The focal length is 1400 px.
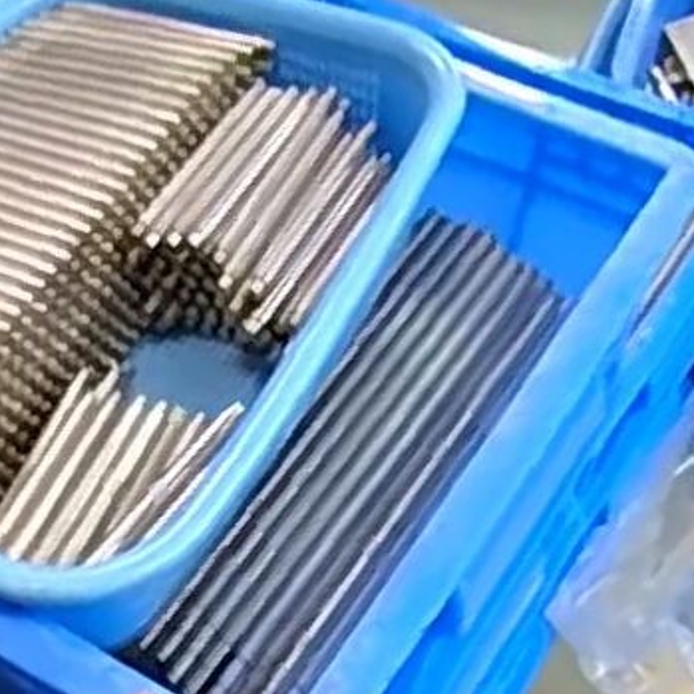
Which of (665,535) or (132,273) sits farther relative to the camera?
(665,535)

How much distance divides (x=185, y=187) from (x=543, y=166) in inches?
5.38

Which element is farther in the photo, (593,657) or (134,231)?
(593,657)

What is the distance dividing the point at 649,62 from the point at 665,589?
0.383 m

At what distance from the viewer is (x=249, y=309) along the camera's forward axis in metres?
0.500

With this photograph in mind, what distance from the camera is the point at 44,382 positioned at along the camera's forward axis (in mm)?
483

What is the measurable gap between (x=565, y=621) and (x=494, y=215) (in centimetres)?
37.3

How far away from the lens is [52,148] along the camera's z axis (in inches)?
20.56

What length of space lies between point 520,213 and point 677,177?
0.218 ft

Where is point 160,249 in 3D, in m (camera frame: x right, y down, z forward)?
(-0.068, -0.035, 0.513)

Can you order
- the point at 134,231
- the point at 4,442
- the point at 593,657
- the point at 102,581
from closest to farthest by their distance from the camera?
1. the point at 102,581
2. the point at 4,442
3. the point at 134,231
4. the point at 593,657

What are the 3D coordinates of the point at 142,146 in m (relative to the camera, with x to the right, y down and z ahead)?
(-0.076, -0.074, 0.529)

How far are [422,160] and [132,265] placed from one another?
113 millimetres

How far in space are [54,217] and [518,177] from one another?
0.598ft

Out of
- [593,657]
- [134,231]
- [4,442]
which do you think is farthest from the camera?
[593,657]

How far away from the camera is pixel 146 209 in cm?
52.0

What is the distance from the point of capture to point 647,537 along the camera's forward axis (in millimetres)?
933

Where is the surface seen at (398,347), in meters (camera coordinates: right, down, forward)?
(0.019, 0.000, 0.539)

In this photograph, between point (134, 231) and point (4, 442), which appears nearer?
point (4, 442)

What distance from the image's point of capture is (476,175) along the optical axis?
0.565 meters

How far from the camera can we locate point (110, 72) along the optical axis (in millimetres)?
553

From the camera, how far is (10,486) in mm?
457

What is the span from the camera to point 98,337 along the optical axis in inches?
20.03
